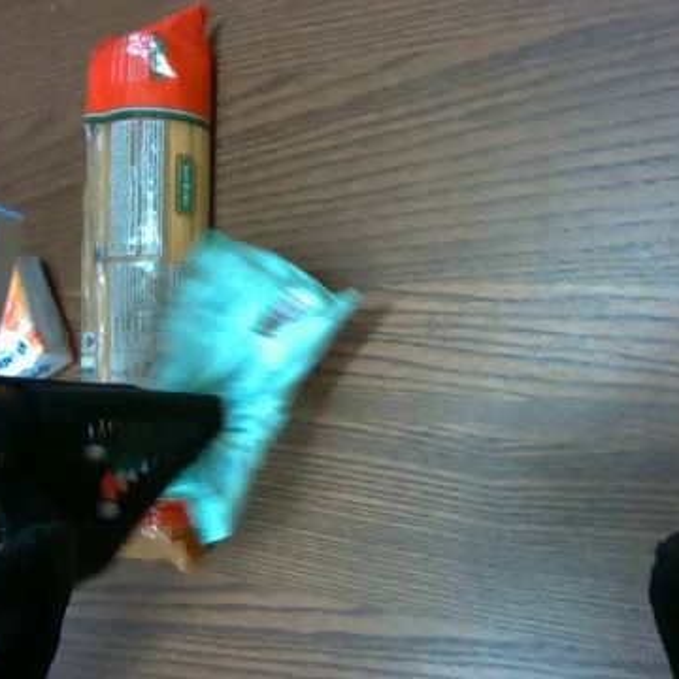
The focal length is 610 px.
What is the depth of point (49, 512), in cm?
20.2
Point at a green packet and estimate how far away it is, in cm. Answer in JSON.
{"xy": [251, 319], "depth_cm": 27.7}
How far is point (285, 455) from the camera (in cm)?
33.2
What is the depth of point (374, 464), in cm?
31.2
